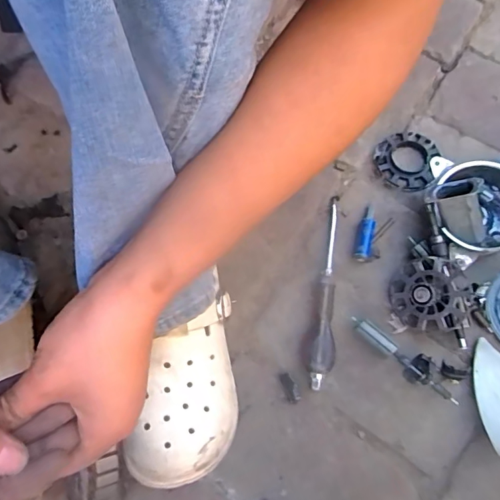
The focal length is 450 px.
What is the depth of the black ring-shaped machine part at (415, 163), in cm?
53.8
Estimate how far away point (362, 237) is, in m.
0.502
